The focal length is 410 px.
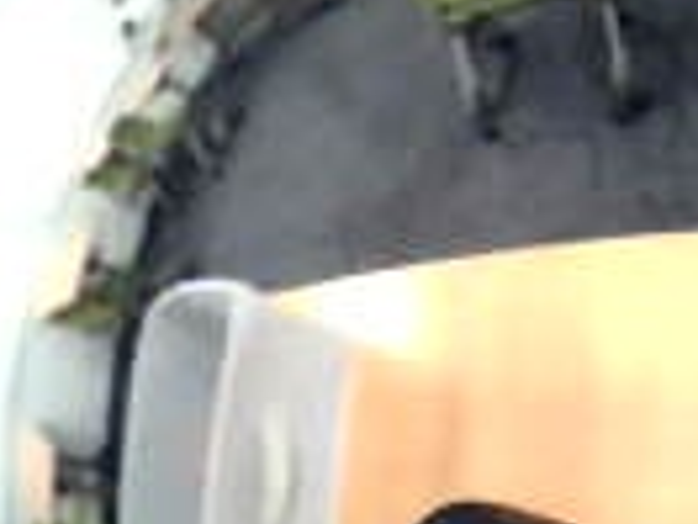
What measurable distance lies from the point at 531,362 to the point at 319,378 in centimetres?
20.4

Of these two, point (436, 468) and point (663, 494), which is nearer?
point (663, 494)

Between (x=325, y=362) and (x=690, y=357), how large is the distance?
32.9 cm

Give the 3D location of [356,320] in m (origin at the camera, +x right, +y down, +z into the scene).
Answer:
(0.009, 0.064, 0.457)

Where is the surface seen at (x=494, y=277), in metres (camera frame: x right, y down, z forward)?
(0.135, 0.012, 0.368)

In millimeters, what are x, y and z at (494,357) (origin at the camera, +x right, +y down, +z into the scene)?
(128, 82, 340)

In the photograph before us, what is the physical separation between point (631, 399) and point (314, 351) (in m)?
0.288

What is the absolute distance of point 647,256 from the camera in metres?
0.283

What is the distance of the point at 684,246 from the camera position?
26.5 cm

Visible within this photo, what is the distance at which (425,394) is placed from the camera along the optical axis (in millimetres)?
369

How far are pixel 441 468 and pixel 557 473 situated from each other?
106 millimetres

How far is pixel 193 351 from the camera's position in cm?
51.3

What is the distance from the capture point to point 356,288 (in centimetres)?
47.3

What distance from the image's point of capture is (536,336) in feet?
1.058

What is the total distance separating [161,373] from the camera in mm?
483

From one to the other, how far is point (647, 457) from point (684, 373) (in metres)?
0.071

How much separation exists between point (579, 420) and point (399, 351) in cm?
18.7

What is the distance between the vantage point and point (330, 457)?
1.300 ft

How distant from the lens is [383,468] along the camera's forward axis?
36.9 centimetres
